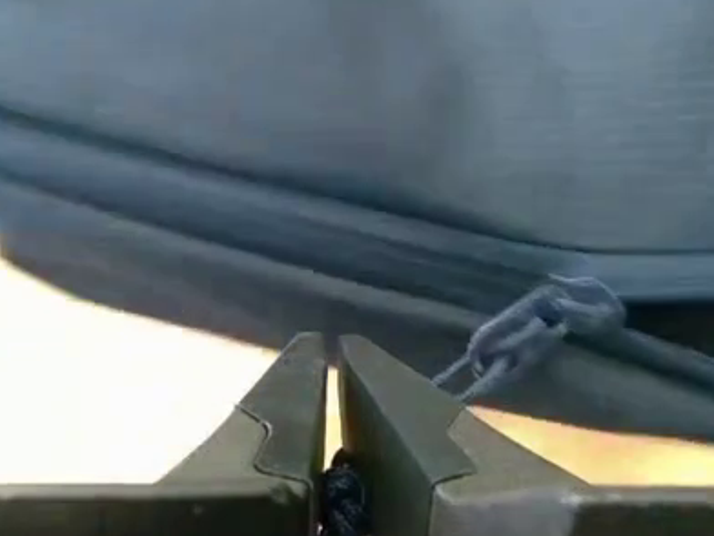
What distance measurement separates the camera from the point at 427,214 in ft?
0.611

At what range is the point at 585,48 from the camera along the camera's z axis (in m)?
0.193

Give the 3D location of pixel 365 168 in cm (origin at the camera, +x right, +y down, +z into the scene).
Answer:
(0.2, -3.1, 18.7)

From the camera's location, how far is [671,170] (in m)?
0.185

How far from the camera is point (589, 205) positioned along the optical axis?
185 millimetres

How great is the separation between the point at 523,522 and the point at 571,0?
0.631 ft

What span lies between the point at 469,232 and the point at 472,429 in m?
0.120

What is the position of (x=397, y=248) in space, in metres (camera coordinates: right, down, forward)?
(0.012, -0.006, 0.184)

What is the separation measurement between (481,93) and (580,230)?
0.170ft

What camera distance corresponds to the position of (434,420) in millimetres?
73

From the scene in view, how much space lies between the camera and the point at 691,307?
7.07 inches

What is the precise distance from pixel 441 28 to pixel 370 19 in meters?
0.023

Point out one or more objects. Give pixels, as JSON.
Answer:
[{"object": "zipper pull cord", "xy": [529, 321]}]

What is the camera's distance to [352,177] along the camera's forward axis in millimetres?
187

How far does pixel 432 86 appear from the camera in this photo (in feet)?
0.629
